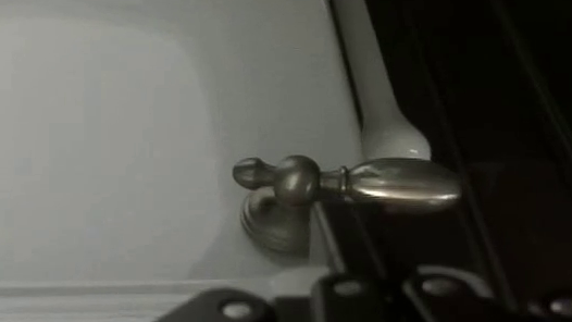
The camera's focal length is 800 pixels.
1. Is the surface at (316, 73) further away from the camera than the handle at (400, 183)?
yes
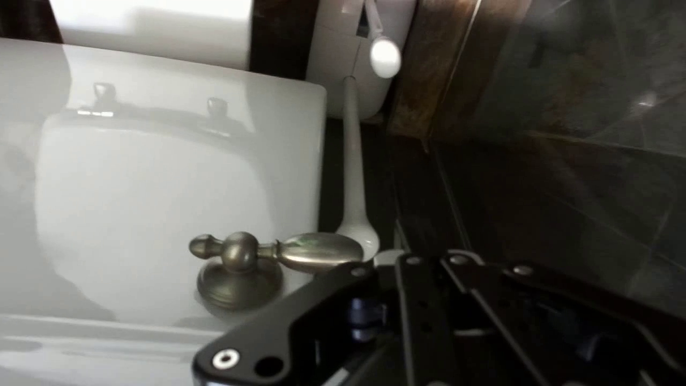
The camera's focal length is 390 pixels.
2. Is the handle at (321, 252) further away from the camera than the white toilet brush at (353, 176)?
no
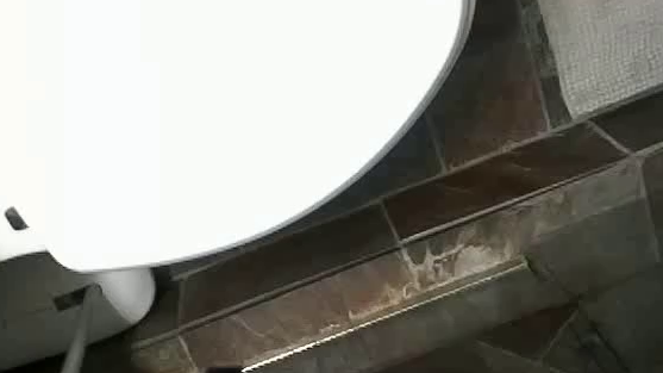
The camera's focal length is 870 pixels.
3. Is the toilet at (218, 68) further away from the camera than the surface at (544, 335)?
no
